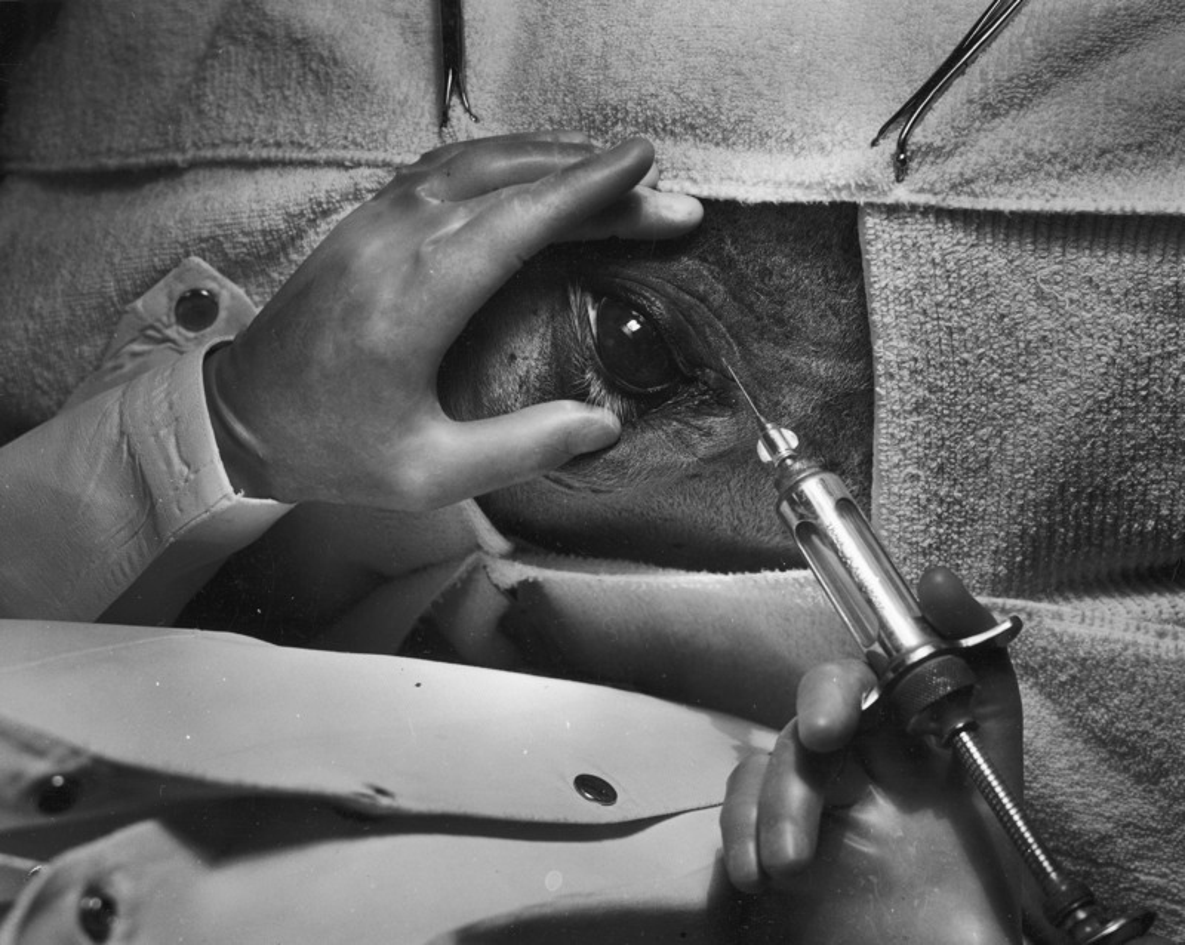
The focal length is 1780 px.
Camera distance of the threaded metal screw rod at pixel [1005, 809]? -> 54.6 cm.
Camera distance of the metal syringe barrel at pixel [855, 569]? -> 58.4 cm.
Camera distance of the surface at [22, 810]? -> 53.1 cm.
